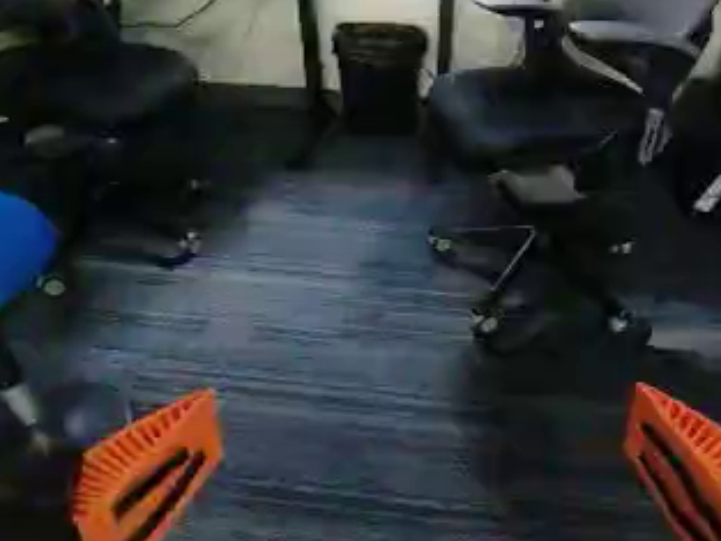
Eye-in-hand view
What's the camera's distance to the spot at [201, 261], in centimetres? approximately 172.3 centimetres
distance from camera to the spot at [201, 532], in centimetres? approximately 106.3 centimetres
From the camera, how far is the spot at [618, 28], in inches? approximately 36.1 inches
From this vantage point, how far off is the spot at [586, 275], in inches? approximately 60.6 inches
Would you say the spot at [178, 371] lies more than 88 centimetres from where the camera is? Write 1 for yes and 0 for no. 1
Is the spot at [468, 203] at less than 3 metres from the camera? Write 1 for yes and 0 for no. 1
